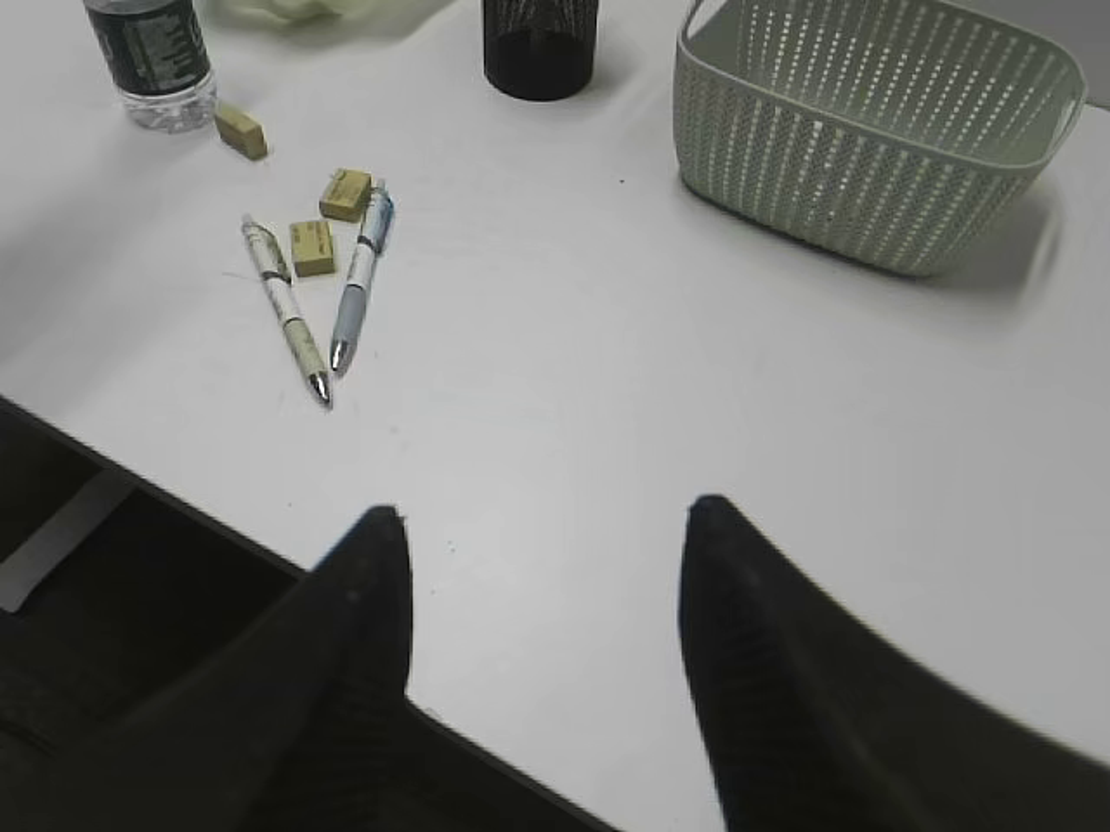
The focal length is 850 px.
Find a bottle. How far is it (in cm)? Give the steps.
Position in the image: (151, 44)
Opposite edges: (111, 73), (204, 44)
Size in pixels = √((204 - 111)² + (73 - 44)²) = 97 px
Physical size ≈ 5.6 cm
Distance = focal length · physical size / size in pixels = 850 · 5.6 / 97 = 49.1 cm
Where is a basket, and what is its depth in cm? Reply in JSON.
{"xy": [899, 111], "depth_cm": 55.4}
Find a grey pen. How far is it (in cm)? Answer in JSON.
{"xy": [378, 212], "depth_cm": 48.8}
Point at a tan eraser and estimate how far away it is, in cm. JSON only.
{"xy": [344, 200], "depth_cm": 49.0}
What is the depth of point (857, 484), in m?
0.398
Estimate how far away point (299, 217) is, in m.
0.495
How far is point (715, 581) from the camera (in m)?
0.101
